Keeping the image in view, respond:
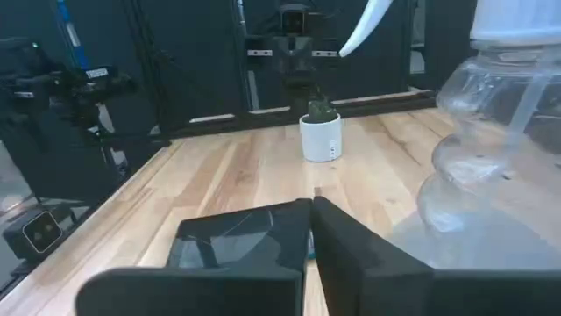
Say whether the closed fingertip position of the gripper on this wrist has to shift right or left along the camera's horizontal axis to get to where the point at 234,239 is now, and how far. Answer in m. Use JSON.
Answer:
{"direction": "left", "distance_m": 0.070}

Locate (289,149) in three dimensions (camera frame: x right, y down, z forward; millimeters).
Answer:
(14, -21, 593)

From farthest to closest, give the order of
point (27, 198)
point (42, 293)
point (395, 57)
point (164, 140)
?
point (27, 198)
point (395, 57)
point (164, 140)
point (42, 293)

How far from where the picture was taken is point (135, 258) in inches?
13.62

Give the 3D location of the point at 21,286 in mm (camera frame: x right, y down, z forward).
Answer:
(-302, 146, 327)

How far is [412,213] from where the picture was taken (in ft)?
1.158

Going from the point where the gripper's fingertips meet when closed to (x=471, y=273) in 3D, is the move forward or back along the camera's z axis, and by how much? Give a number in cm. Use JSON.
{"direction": "back", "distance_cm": 7.4}

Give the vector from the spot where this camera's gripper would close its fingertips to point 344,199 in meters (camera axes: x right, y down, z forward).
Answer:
(0.075, 0.038, 0.293)

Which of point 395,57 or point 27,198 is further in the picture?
point 27,198

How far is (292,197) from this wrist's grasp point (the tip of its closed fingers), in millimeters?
318

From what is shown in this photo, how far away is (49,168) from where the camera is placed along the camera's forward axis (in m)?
1.816

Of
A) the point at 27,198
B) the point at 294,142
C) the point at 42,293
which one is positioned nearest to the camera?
the point at 42,293

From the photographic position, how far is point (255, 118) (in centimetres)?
76.8

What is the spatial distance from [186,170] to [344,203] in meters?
0.330

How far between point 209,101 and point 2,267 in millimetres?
568

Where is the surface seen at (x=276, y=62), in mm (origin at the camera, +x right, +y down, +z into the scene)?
(-12, -180, 530)

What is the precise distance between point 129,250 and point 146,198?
0.444 ft

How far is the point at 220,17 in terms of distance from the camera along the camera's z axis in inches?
28.78

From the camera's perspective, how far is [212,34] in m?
0.744

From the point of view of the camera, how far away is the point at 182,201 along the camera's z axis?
456 millimetres

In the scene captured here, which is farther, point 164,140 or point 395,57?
point 395,57

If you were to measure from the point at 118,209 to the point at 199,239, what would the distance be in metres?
0.192

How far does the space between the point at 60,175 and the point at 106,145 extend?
1.425m

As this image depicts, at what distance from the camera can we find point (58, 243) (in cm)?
38.6

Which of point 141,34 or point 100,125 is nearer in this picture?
point 141,34

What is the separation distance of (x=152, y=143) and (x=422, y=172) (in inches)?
25.36

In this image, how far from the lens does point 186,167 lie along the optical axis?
1.908 ft
